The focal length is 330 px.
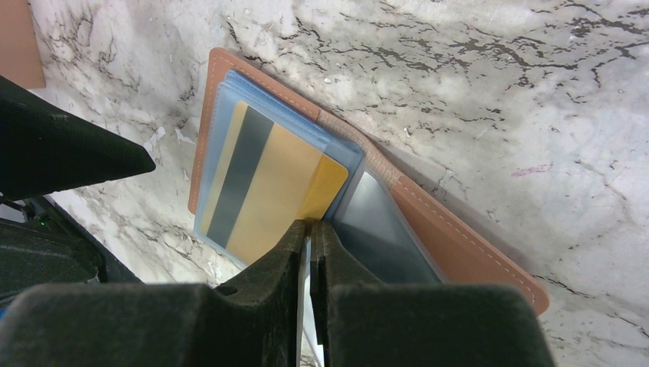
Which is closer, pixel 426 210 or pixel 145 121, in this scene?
pixel 426 210

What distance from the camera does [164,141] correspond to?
21.1 cm

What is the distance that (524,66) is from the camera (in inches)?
3.69

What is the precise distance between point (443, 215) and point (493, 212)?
16 millimetres

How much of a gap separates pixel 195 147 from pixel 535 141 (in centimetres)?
16.9

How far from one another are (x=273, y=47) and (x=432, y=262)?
0.11 m

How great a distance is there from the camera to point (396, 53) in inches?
4.43

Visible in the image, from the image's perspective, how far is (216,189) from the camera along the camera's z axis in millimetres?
166

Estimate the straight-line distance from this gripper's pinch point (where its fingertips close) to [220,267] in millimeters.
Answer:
105

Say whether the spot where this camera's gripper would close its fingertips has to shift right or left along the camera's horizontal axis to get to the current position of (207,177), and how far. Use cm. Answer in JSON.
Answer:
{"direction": "left", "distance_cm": 5.3}

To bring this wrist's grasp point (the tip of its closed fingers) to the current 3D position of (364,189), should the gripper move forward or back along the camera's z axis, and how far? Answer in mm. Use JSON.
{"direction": "back", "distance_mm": 20}

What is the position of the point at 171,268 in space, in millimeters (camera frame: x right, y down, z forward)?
(-125, 67, 267)

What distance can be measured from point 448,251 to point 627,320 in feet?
0.18

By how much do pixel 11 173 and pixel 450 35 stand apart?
187mm

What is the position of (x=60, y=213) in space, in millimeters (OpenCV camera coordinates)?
(-317, 33, 390)

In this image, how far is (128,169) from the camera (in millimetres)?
151

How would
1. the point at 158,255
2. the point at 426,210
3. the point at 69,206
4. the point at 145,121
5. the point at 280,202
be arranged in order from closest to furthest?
the point at 426,210
the point at 280,202
the point at 145,121
the point at 158,255
the point at 69,206

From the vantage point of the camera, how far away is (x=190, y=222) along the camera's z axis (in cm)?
22.5

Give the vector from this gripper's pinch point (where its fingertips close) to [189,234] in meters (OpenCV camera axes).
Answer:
(-0.090, 0.016, 0.082)

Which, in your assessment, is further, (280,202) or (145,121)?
(145,121)

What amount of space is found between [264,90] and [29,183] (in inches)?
4.57

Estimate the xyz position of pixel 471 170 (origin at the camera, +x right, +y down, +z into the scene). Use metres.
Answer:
(0.049, -0.005, 0.111)

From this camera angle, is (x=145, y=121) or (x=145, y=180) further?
(x=145, y=180)

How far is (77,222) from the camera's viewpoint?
0.36 m

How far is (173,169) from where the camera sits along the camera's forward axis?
215 mm

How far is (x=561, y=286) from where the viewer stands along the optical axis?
0.351 ft

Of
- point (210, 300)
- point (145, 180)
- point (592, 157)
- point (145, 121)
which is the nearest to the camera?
point (210, 300)
